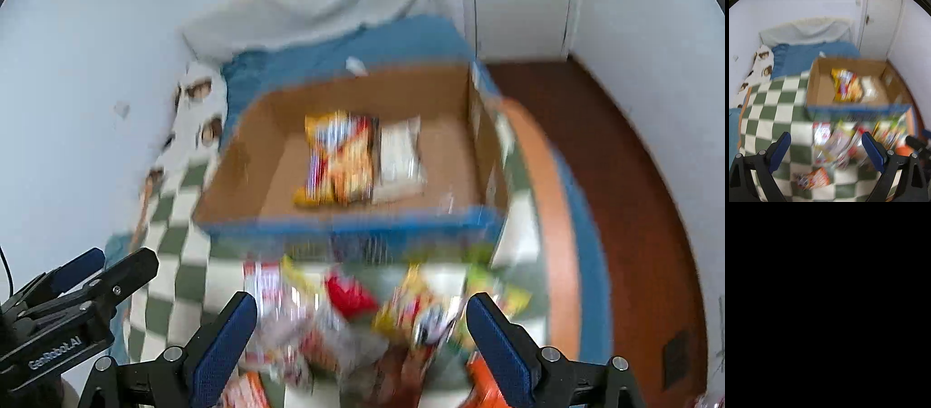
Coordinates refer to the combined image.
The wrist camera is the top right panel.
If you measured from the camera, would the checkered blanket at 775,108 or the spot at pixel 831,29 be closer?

I'd say the checkered blanket at 775,108.

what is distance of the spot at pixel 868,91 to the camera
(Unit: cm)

34 centimeters.

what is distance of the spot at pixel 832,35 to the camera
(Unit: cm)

Maybe 125 centimeters.

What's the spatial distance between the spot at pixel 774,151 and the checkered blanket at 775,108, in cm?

Looks like 31 centimeters.

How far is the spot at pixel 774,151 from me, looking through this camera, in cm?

Looks like 6 centimeters.

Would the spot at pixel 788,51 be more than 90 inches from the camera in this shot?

No

